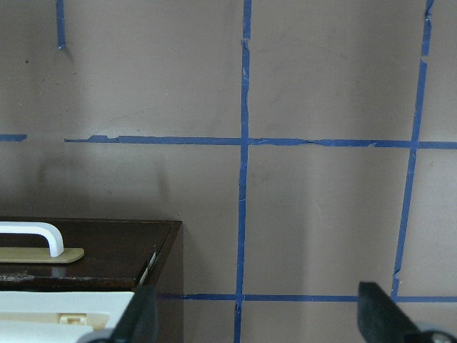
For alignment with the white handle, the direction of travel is left.
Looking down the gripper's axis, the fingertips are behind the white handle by 20 centimetres.
